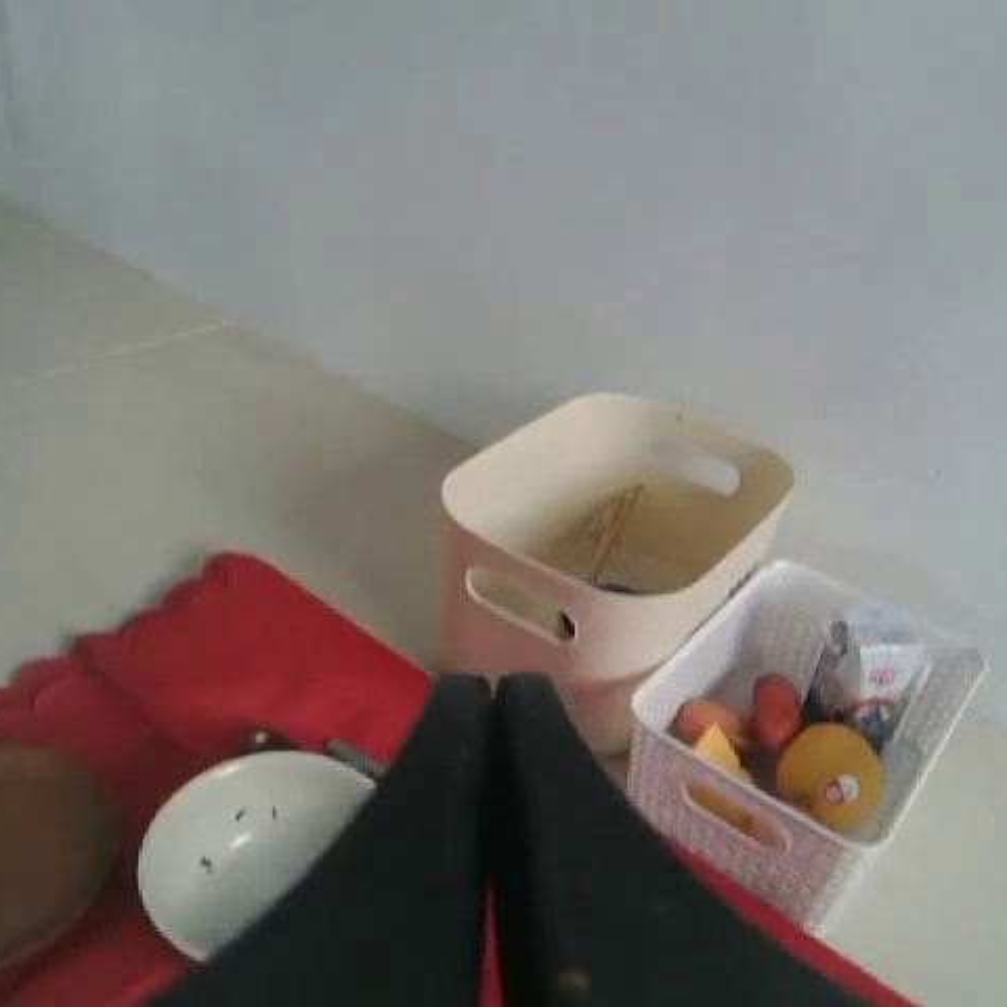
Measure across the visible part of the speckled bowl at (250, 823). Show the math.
Physical size ≈ 11.6 cm
Opposite edges: (152, 921), (318, 755)
Apparent size = √((318 - 152)² + (921 - 755)²) = 235 px
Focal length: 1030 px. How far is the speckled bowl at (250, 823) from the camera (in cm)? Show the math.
Depth = focal length × physical size / apparent size = 1030 × 11.6 / 235 = 50.8 cm
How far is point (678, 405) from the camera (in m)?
0.822
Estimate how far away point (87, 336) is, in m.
1.104
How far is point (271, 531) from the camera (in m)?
0.833
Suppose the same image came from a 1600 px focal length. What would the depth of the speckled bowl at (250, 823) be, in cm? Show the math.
Depth = focal length × physical size / apparent size = 1600 × 11.6 / 235 = 79.0 cm
